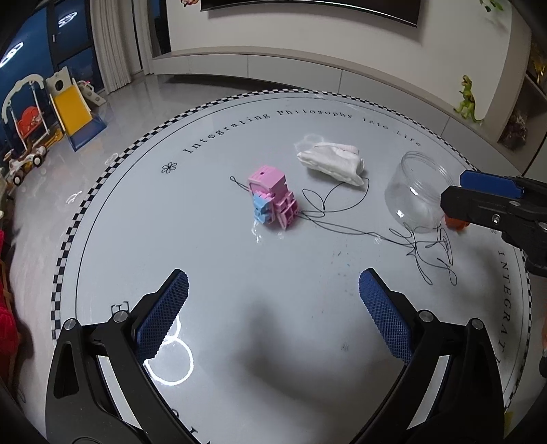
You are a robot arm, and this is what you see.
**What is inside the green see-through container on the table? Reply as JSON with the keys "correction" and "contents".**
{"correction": "The see-through container is clear and colourless, not green.", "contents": "nothing obvious"}

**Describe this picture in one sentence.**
A gripper's fingers reach over a round white table holding a small pink and blue blocky object, a crumpled white item and a clear container, with another black gripper coming in from the right and a play slide in the background.

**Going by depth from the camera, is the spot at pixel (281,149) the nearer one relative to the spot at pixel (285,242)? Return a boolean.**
false

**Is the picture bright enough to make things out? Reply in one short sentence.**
Yes, the table and the things on it are well lit and easy to make out.

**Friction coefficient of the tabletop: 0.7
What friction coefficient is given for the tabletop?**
It is 0.7.

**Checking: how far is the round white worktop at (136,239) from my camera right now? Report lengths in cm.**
Looks like 19.1 centimeters.

